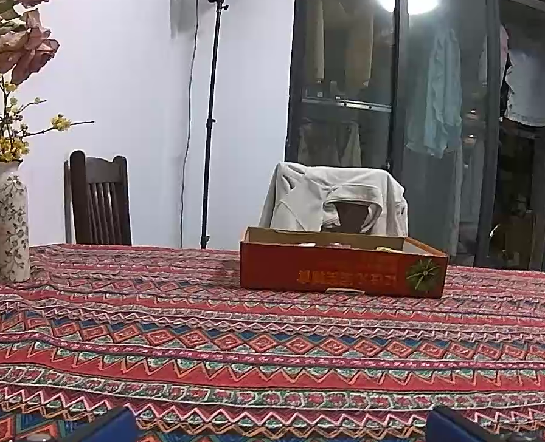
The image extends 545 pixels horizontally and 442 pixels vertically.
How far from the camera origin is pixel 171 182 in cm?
204.3

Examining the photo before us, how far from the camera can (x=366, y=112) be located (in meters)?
2.443

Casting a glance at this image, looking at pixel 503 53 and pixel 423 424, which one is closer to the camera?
pixel 423 424

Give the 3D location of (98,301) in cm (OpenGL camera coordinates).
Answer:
(-22.7, -9.8, -55.3)

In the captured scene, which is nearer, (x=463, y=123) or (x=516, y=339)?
(x=516, y=339)

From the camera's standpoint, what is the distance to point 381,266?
2.212ft

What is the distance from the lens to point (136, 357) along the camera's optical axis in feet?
1.269

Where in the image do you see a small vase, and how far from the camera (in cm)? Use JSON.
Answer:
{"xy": [8, 223], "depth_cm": 61.0}

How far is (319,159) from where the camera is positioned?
2462 millimetres

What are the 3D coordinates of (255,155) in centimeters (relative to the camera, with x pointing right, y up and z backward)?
(-8.5, 32.6, -222.1)

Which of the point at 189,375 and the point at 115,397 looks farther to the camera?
the point at 189,375

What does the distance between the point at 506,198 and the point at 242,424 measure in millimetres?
4071

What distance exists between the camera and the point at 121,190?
4.664 ft

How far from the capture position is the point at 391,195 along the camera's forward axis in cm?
162.3

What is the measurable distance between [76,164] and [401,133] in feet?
5.877

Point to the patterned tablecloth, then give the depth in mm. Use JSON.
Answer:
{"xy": [286, 356], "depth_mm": 412}

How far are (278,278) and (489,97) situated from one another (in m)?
2.240

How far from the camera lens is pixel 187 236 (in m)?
2.164

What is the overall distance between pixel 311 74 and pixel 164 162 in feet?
3.209
